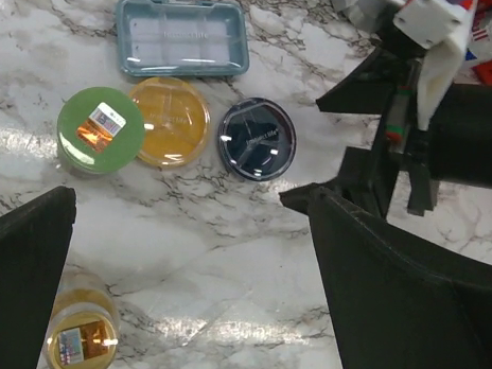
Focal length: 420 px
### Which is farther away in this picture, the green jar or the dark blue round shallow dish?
The dark blue round shallow dish.

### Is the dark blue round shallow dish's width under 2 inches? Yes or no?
No.

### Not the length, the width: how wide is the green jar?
Around 1.9 inches.

